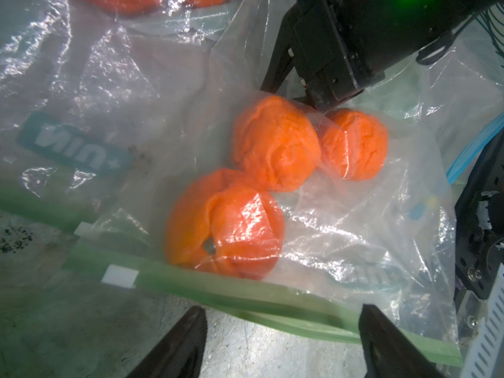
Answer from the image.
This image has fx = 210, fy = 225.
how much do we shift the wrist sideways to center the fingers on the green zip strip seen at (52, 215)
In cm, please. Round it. 16 to the left
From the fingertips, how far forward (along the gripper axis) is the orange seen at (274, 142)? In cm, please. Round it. 8
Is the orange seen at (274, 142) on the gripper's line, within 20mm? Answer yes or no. No
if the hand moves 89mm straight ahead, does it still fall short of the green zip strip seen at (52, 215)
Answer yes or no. No
